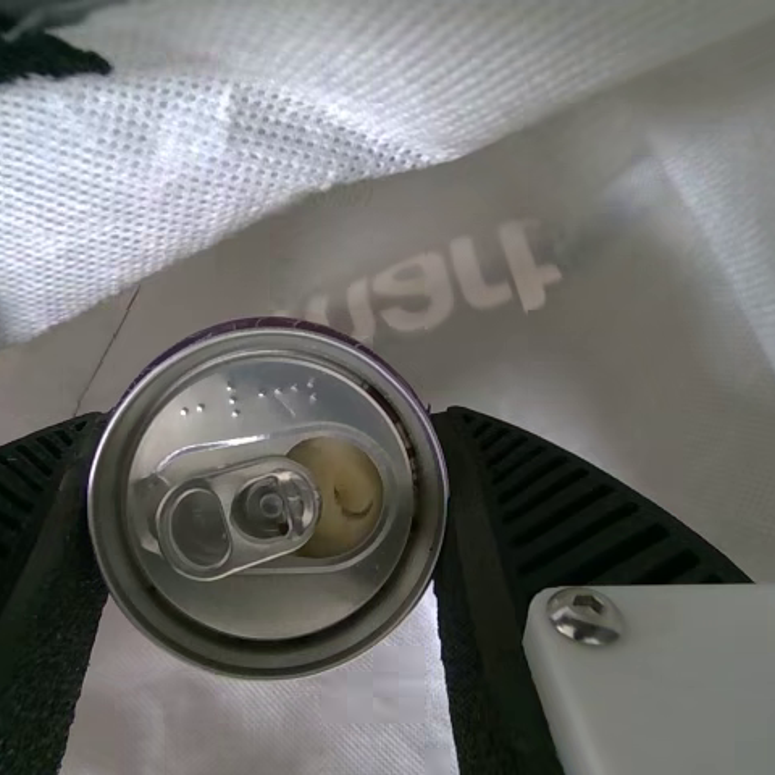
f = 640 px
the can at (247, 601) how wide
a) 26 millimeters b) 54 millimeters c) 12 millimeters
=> b) 54 millimeters
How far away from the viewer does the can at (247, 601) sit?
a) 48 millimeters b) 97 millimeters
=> b) 97 millimeters
